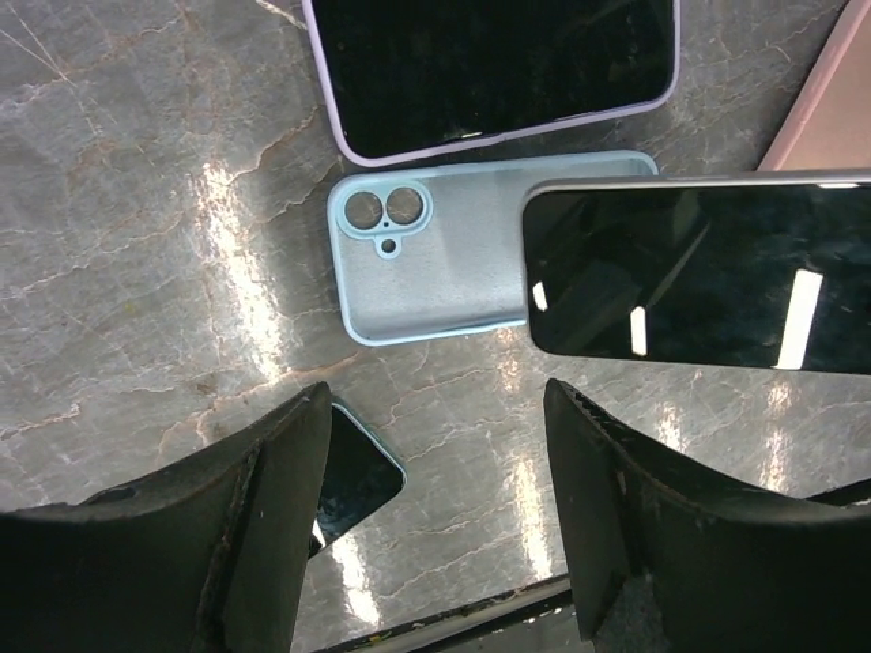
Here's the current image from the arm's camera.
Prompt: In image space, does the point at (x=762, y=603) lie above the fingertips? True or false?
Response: false

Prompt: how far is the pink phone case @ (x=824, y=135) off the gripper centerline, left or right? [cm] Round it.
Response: right: 20 centimetres

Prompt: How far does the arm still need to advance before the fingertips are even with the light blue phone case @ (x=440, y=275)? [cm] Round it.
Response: about 10 centimetres

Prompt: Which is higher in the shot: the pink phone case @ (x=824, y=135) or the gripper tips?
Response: the pink phone case @ (x=824, y=135)

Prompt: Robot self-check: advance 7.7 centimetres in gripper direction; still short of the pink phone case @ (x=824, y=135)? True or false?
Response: true

